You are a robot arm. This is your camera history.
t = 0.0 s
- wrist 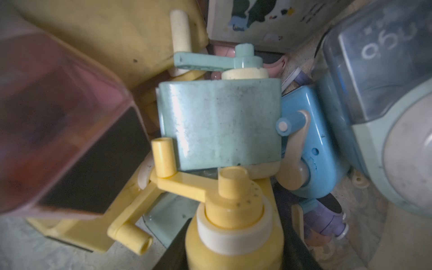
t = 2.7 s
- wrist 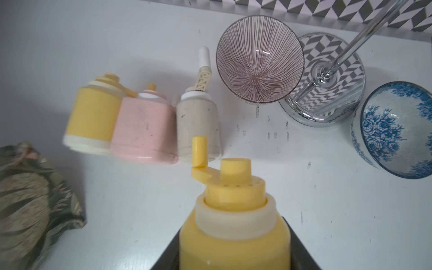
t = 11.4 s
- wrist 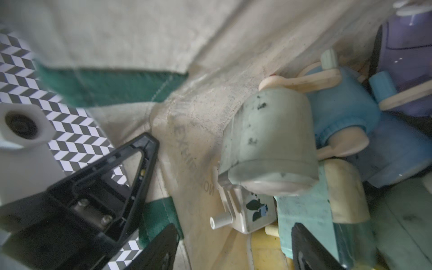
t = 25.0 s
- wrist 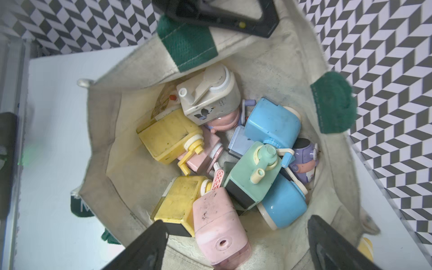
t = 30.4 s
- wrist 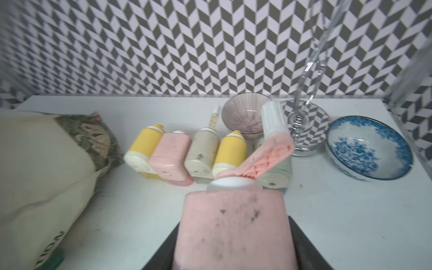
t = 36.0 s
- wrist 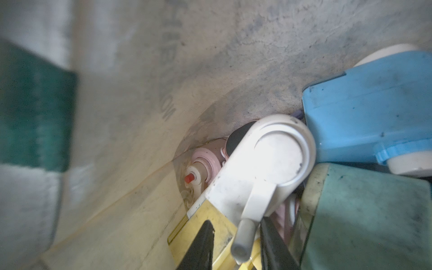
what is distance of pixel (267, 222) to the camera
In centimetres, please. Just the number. 8.5
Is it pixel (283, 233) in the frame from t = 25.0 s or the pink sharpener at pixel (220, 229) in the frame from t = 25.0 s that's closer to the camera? pink sharpener at pixel (220, 229) in the frame from t = 25.0 s
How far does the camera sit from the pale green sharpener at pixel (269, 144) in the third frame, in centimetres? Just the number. 9.6
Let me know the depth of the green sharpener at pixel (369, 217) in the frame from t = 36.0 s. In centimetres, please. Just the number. 9.4
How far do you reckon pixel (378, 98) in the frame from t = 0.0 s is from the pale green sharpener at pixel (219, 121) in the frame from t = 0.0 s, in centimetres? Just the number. 7.3
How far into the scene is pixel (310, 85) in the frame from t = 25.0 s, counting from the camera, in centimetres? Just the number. 13.1
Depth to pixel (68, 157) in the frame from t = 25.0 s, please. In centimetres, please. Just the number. 31.4
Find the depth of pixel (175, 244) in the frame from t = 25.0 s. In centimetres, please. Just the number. 23.5
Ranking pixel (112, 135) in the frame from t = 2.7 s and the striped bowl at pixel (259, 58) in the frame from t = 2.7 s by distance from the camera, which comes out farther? striped bowl at pixel (259, 58) in the frame from t = 2.7 s
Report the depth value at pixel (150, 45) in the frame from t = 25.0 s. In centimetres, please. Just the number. 12.7
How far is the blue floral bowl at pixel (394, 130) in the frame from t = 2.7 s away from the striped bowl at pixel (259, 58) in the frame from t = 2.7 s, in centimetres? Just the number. 24.9
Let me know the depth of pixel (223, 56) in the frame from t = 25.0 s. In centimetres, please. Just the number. 14.2
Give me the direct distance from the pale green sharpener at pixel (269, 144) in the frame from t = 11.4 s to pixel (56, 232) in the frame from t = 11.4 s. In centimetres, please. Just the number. 14.1
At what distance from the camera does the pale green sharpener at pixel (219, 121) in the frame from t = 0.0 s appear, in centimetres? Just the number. 8.8
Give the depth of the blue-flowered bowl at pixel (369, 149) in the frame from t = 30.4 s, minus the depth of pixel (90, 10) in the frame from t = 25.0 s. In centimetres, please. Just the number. -11.3
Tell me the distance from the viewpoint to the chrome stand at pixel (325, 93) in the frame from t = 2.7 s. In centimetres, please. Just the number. 24.9
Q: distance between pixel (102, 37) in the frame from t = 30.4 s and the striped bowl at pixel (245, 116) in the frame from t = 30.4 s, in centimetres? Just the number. 44.6
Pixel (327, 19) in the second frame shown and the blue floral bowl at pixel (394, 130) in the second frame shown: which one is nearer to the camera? blue floral bowl at pixel (394, 130) in the second frame shown
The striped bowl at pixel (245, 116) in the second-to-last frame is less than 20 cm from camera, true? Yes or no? no
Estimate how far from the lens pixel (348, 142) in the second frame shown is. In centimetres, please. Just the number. 25.1
